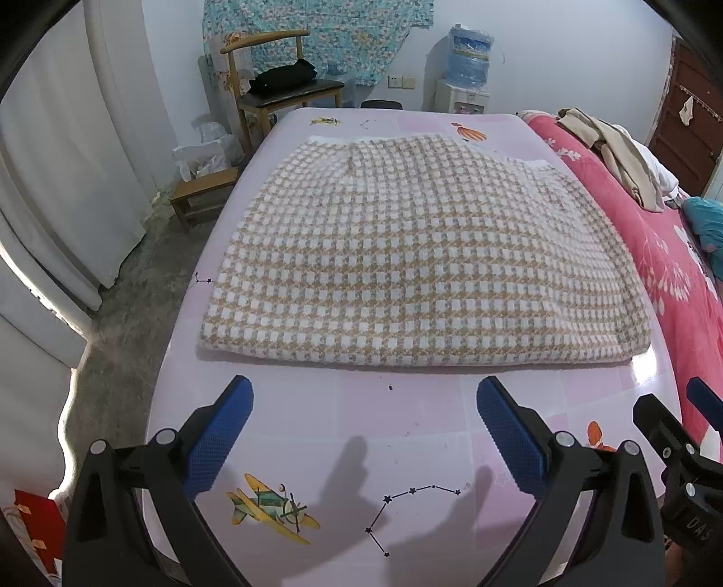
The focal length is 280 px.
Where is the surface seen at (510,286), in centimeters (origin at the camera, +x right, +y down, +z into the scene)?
(11.2, -1.3, 18.9)

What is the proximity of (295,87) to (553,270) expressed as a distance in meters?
1.18

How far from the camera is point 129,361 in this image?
2.177 ft

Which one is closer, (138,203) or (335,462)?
(335,462)

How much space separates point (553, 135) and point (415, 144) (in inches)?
17.76

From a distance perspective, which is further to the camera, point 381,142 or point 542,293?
point 381,142

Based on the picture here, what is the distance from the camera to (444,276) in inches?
7.83

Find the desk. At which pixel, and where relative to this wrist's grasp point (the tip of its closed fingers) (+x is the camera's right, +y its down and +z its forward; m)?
(407, 407), offset (0.031, 0.037, 0.051)

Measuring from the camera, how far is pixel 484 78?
1.05 m

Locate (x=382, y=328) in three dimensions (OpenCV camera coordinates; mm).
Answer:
(14, 17, 195)

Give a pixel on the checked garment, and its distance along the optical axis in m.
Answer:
[407,253], 0.208 m

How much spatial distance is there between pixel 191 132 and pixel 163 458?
1.66 meters

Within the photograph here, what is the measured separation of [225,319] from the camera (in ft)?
0.60

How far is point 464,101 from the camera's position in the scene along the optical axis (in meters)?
1.15

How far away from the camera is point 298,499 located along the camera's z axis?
145 millimetres

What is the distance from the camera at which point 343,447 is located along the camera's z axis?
0.17m

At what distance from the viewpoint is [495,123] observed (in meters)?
0.46

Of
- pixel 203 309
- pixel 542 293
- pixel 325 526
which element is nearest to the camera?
pixel 325 526

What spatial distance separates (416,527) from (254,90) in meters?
1.39
